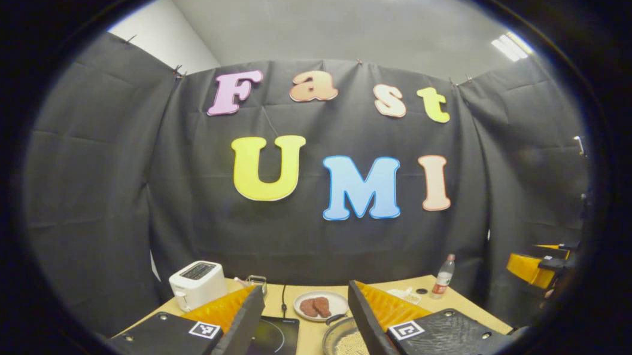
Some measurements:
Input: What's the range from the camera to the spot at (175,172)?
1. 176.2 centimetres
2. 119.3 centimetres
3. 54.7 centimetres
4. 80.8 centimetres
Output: 4. 80.8 centimetres
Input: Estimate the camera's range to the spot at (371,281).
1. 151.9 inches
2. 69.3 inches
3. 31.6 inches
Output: 3. 31.6 inches
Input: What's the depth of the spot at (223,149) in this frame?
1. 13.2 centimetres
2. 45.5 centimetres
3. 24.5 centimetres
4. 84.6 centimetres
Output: 4. 84.6 centimetres
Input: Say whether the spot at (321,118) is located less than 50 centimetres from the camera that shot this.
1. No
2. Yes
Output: 1. No
